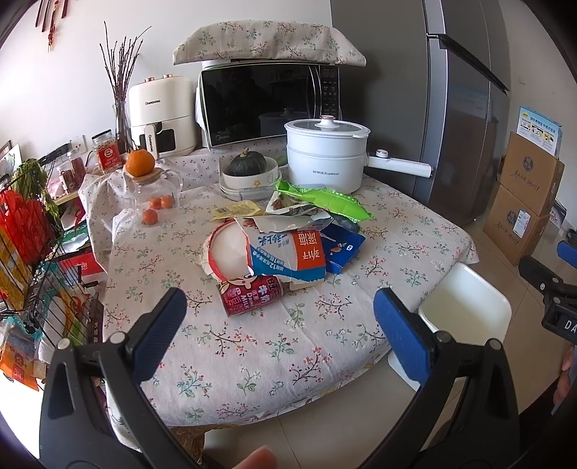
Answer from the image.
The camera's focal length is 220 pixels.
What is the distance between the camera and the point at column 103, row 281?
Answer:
Close to 743 millimetres.
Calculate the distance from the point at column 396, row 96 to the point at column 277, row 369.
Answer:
Around 828 millimetres, point to point.
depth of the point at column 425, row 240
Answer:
About 408 millimetres.
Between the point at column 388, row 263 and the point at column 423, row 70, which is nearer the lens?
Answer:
The point at column 388, row 263 is closest.
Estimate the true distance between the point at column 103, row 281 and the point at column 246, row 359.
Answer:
roughly 900 millimetres
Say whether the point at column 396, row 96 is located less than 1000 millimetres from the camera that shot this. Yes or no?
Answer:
yes
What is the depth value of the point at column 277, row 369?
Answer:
Roughly 234 millimetres from the viewpoint.
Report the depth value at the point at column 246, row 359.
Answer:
About 246 millimetres from the camera.
